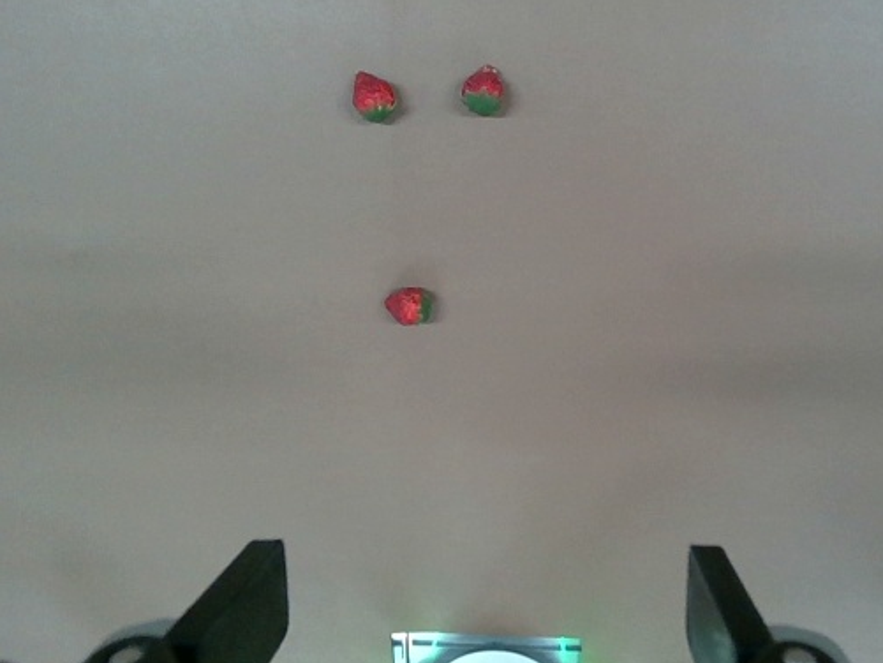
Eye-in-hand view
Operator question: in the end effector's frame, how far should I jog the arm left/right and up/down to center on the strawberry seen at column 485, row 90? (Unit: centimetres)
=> 2.5 cm left, then 18.2 cm up
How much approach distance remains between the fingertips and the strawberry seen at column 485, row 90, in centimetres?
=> roughly 37.0 cm
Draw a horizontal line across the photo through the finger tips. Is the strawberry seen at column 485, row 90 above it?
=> yes
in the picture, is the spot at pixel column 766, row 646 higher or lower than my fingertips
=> lower
